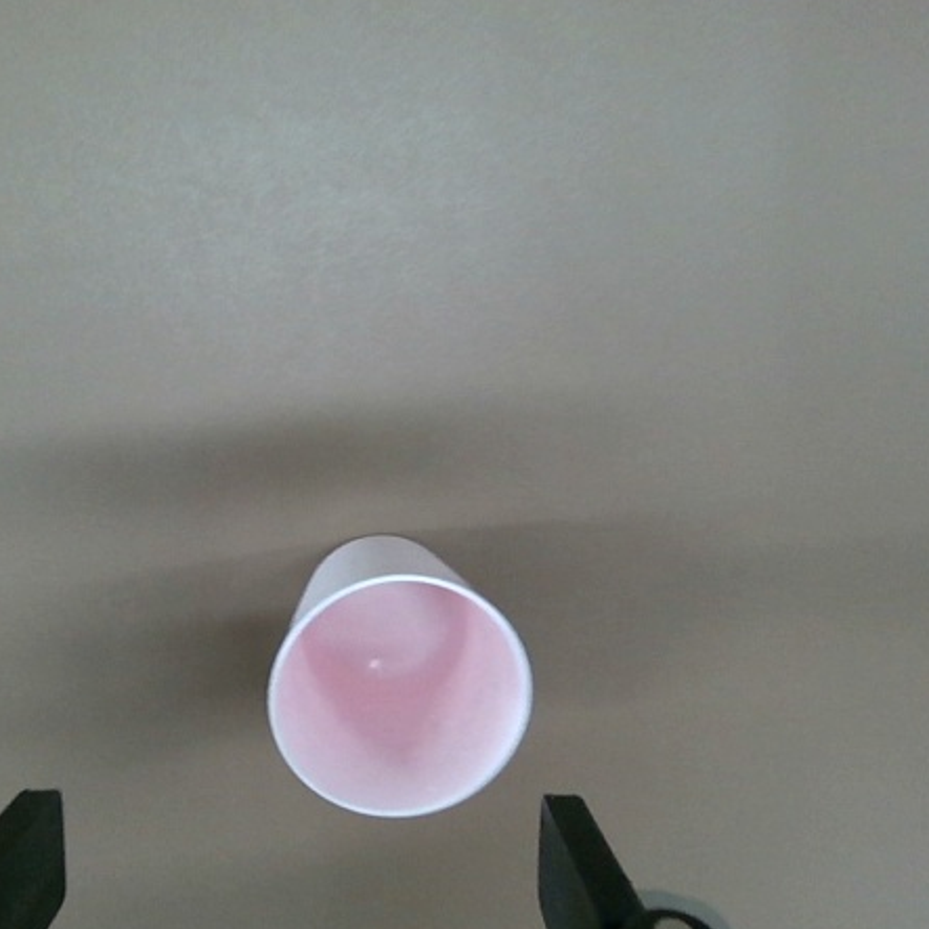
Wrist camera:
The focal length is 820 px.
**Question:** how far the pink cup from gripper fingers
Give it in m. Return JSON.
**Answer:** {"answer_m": 0.140}

